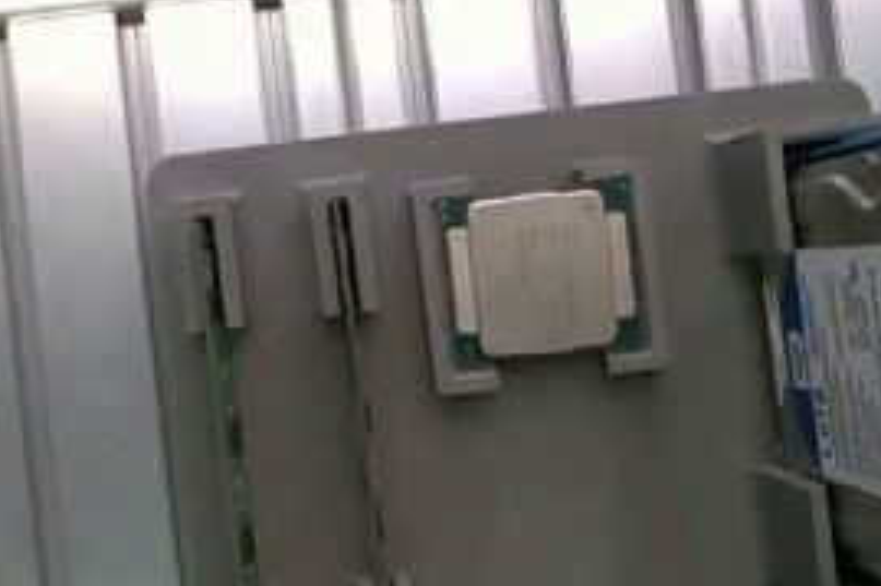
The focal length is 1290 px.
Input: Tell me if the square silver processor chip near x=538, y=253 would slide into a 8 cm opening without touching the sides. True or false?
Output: True
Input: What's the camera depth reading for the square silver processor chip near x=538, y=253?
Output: 35.2 cm
